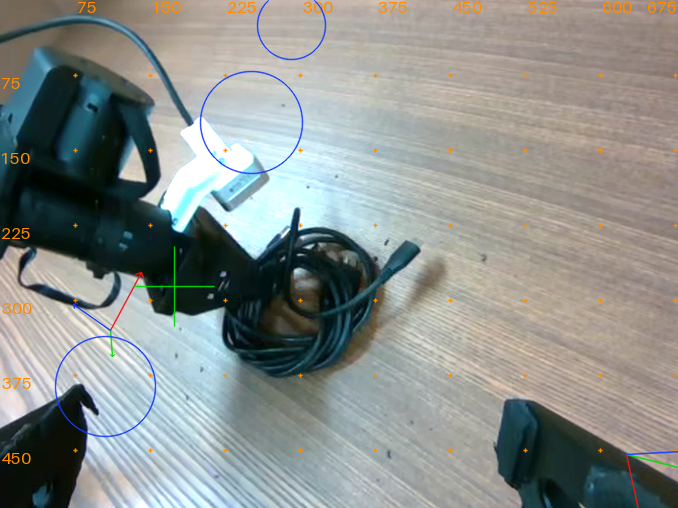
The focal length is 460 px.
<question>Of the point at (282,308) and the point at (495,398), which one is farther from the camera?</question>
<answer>The point at (282,308) is deeper.</answer>
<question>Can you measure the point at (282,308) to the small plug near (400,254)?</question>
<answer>roughly 12.0 cm</answer>
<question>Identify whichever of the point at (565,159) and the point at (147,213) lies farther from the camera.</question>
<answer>I think the point at (565,159).</answer>
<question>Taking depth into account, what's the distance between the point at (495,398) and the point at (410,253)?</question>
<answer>approx 11.7 cm</answer>
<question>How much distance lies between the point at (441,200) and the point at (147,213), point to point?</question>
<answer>Roughly 23.9 cm.</answer>
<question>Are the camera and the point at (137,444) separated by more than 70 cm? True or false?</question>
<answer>False.</answer>
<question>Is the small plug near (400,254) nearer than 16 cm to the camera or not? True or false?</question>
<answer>False.</answer>
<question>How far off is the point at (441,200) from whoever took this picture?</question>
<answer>It's 40.1 cm away.</answer>
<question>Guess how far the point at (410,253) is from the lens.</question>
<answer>Somewhere near 35.6 cm.</answer>
